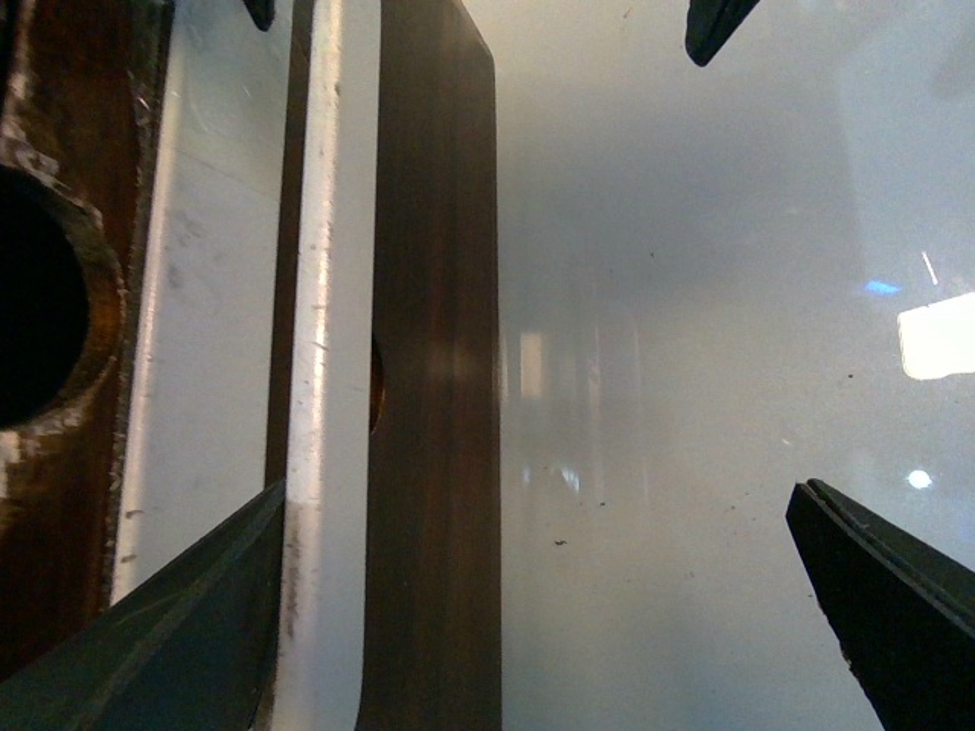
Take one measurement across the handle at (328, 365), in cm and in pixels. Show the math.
True span ≈ 1.4 cm
Endpoints: (292, 363), (370, 368)
Apparent span = √((370 − 292)² + (368 − 363)²) = 78 px
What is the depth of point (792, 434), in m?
0.222
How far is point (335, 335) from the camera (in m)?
0.100
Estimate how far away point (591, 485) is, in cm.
25.0
